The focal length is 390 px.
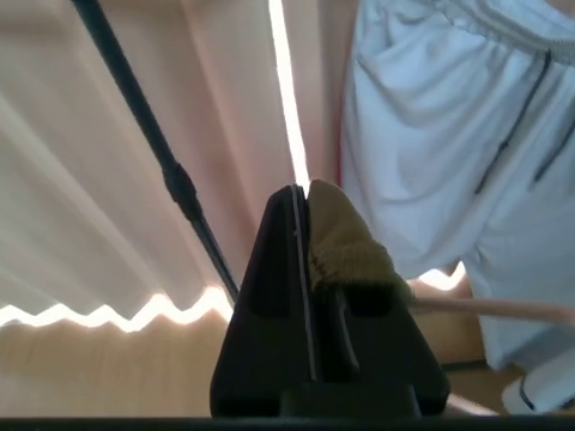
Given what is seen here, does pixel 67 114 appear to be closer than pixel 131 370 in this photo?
Yes

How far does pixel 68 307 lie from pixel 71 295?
0.110 metres

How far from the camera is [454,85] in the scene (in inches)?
17.77

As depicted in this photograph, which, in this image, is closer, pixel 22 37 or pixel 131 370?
pixel 22 37

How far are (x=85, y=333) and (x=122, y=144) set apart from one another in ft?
2.912

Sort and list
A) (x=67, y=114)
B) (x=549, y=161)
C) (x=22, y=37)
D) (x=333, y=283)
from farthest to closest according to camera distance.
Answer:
(x=67, y=114) > (x=22, y=37) > (x=549, y=161) > (x=333, y=283)

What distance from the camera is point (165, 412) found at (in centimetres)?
113.2

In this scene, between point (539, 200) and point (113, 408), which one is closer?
point (539, 200)

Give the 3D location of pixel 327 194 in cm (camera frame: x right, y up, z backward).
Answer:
(1.2, 0.6, -12.1)

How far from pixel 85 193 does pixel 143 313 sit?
70.9 cm

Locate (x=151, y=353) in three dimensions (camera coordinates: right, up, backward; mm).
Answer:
(-438, -443, -1240)

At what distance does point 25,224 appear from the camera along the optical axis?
2.719ft

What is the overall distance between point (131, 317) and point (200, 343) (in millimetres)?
268

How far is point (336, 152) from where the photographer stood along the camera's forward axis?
692 mm

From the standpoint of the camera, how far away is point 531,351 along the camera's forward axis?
2.349 feet

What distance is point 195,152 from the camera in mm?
712

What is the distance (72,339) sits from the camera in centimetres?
129.7

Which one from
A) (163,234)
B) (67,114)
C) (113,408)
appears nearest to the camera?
(67,114)

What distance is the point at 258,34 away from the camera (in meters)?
0.510

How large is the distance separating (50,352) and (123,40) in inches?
47.11

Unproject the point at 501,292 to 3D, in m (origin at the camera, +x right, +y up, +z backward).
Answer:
(0.349, -0.126, -0.651)

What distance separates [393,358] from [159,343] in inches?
51.71

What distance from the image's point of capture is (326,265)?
0.311 feet
